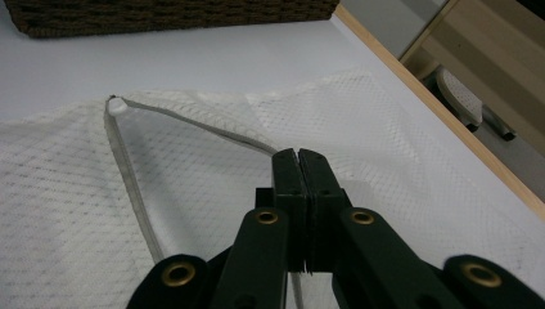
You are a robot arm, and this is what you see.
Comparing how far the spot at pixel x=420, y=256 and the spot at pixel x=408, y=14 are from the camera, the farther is the spot at pixel x=408, y=14.
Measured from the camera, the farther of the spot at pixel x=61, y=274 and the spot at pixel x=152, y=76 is the spot at pixel x=152, y=76.
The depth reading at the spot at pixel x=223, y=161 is 8in.
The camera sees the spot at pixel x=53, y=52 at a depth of 9in.
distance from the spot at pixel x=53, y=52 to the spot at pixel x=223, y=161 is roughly 6in
